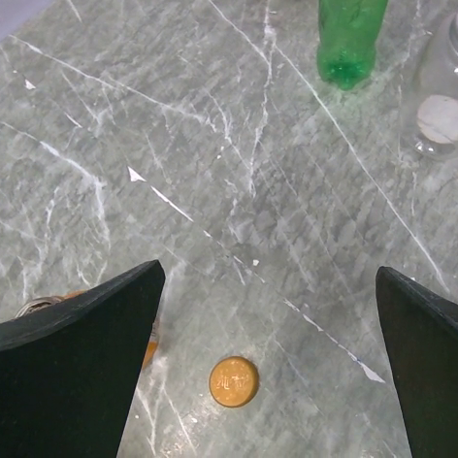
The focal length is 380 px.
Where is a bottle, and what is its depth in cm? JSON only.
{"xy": [349, 16], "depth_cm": 32.3}
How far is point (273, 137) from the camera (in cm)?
40.1
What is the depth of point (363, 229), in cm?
35.9
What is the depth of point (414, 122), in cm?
34.4
